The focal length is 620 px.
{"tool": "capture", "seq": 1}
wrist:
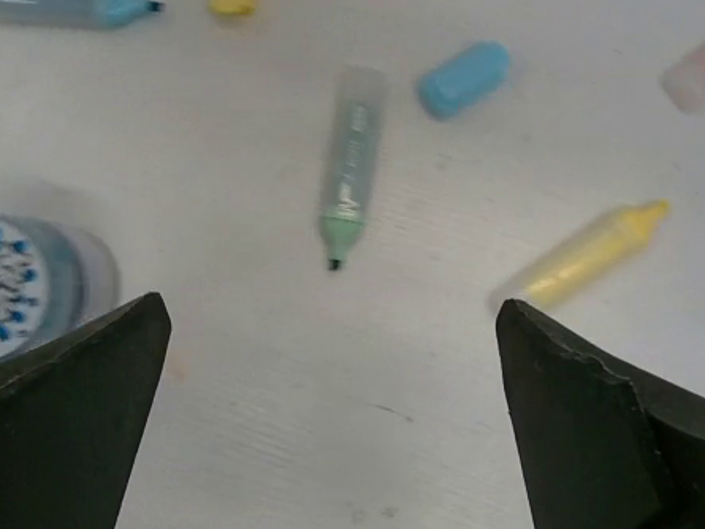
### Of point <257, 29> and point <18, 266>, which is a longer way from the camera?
point <257, 29>

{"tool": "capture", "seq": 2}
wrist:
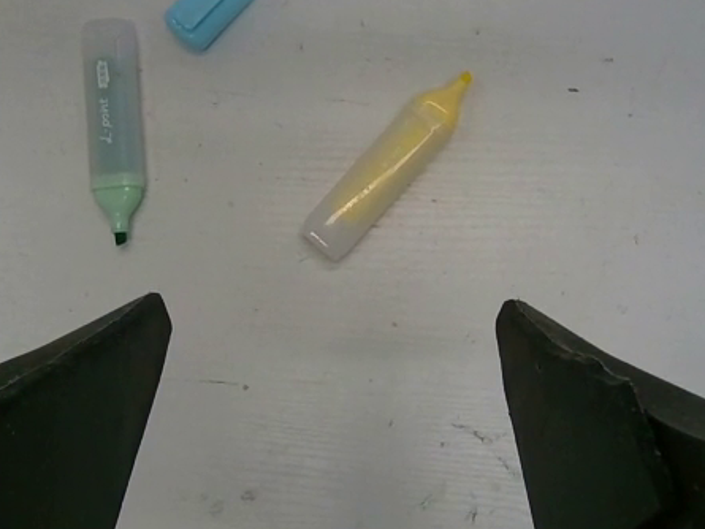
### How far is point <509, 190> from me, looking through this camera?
28 centimeters

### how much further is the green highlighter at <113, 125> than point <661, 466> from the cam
20 centimeters

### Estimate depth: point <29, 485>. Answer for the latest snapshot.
9 centimeters

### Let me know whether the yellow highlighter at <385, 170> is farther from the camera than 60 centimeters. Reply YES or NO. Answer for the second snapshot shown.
NO

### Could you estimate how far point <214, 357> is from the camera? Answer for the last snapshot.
28 centimeters

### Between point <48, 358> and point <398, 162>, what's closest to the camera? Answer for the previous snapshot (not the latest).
point <48, 358>

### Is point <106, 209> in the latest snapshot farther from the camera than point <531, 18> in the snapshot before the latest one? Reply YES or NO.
NO

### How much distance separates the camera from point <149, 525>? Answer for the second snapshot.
28 centimeters

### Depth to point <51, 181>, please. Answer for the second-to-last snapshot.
32 centimeters

